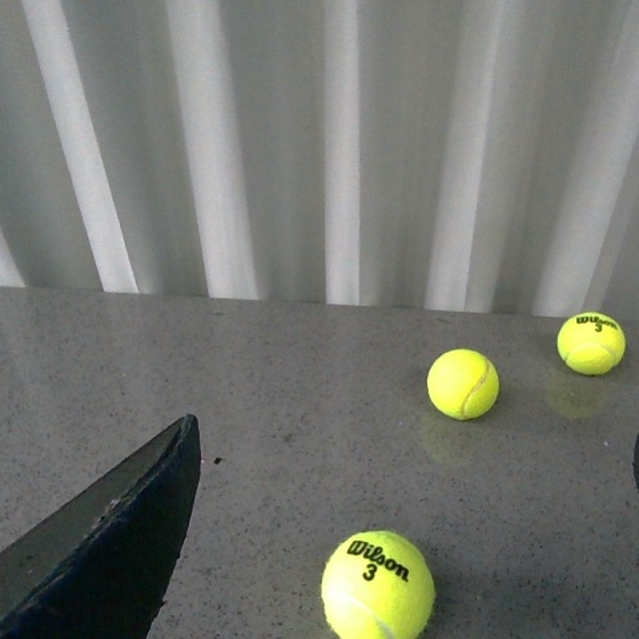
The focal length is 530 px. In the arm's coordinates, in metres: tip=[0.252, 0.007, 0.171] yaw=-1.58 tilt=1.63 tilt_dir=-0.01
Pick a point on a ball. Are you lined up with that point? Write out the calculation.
Ball: pixel (378, 591)
Where the gripper would land if lowered straight down: below the image
Error right in the image: about 0.005 m
Error up in the image: about 0.119 m
Image right, in the arm's axes = (cos(yaw), sin(yaw)) = (cos(-1.58), sin(-1.58)) = (-0.009, -1.000)
Image up, in the arm's axes = (-sin(yaw), cos(yaw)) = (1.000, -0.009)
Move = error right * image right + error up * image up = 0.005 * (-0.009, -1.000) + 0.119 * (1.000, -0.009) = (0.119, -0.006) m
New position = tip + move = (0.252, 0.007) + (0.119, -0.006) = (0.371, 0.001) m
Length of the move = sqrt(0.119^2 + (-0.006)^2) = 0.119 m
Lined up (within 0.02 m)? 0.119 >= 0.02, so no
